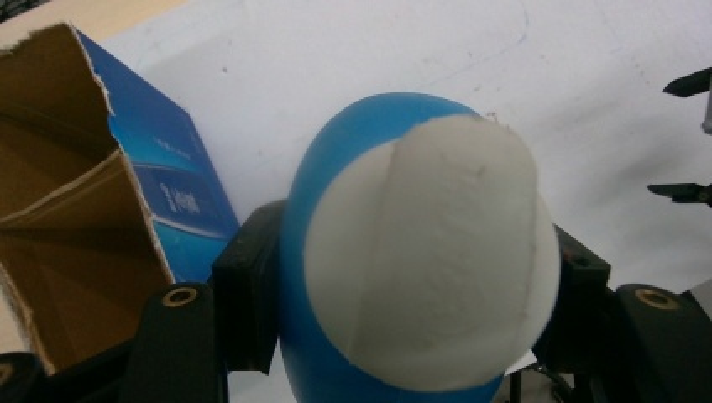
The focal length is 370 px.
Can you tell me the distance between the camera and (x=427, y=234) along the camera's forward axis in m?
0.057

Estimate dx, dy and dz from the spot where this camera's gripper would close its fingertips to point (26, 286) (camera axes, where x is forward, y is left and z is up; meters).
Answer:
(0.115, 0.218, -0.046)

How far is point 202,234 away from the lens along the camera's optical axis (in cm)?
28.3

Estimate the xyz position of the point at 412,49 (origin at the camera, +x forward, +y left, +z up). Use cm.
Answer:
(39.2, -6.0, 16.4)

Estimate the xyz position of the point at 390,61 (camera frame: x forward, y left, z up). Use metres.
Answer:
(0.391, -0.037, 0.151)

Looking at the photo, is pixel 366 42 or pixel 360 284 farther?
pixel 366 42

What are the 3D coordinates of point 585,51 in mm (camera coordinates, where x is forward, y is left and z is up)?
(386, -244, 161)

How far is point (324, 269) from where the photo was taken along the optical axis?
64mm

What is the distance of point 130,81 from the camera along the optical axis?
27.9cm

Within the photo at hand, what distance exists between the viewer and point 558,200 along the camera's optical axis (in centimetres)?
37.5

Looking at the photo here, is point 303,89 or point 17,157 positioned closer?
point 17,157

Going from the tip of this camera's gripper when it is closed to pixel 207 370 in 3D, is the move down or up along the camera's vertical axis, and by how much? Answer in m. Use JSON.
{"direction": "down", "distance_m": 0.017}

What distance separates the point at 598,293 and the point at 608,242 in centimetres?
36.3

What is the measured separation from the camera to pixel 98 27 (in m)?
0.420

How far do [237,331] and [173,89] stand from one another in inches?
15.70

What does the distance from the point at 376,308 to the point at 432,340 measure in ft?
0.035

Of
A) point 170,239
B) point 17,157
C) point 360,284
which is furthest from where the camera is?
point 17,157

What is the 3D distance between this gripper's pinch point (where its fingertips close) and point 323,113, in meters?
0.297

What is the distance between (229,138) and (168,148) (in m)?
0.100

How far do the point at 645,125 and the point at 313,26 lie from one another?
1.204ft

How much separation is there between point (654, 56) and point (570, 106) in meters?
0.104

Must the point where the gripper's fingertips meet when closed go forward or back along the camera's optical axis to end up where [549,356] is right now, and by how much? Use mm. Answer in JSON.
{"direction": "back", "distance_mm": 35}

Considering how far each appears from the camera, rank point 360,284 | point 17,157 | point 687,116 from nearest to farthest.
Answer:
point 360,284
point 17,157
point 687,116

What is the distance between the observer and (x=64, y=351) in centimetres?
23.3

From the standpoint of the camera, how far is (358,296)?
61mm

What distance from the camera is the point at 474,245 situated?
0.188ft

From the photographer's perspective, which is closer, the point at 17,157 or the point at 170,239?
the point at 170,239
